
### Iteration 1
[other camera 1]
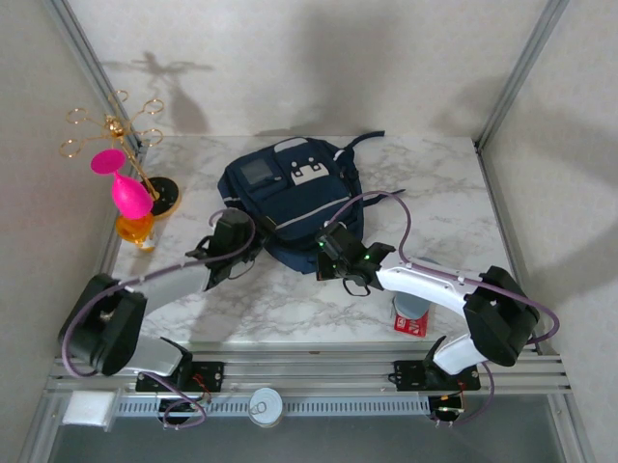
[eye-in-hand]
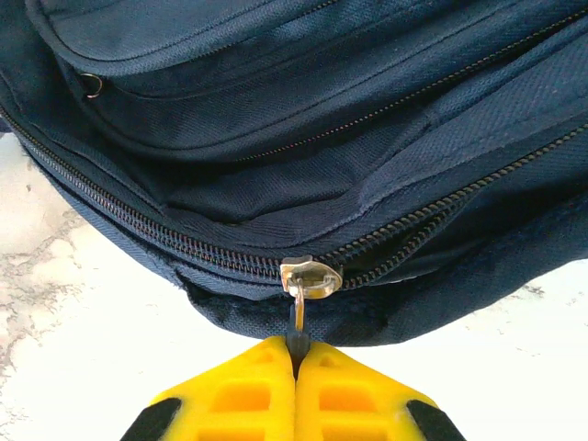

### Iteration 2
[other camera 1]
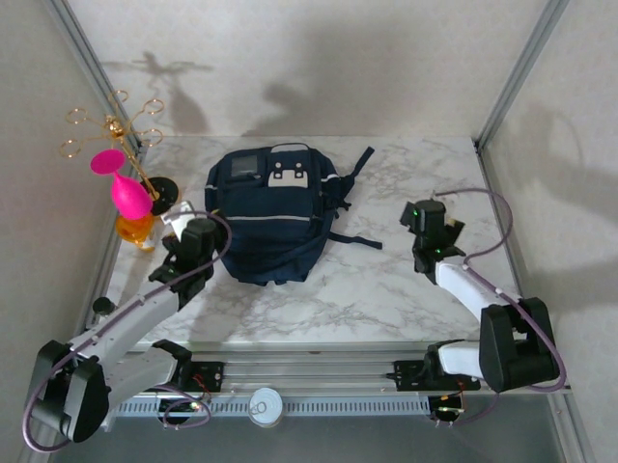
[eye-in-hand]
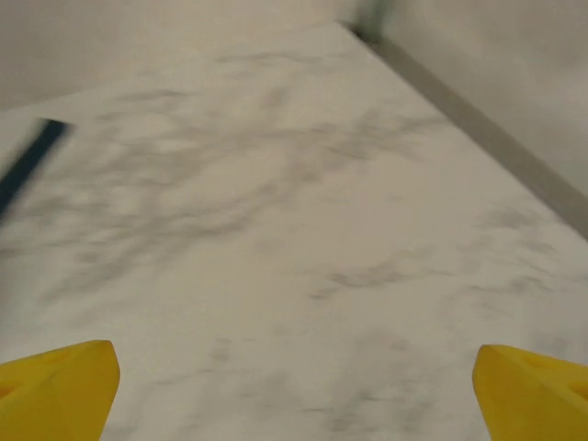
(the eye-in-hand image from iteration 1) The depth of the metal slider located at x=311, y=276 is 9 cm.
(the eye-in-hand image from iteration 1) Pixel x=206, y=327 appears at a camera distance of 19 cm.
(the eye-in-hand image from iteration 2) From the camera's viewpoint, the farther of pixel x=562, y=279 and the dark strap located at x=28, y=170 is the dark strap located at x=28, y=170.
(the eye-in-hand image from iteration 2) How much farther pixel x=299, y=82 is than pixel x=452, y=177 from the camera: 9 cm.
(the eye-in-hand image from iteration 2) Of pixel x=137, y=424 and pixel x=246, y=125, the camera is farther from pixel x=246, y=125.
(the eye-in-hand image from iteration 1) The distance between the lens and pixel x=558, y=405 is 14 cm.
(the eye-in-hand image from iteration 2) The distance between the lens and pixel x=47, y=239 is 29 cm.
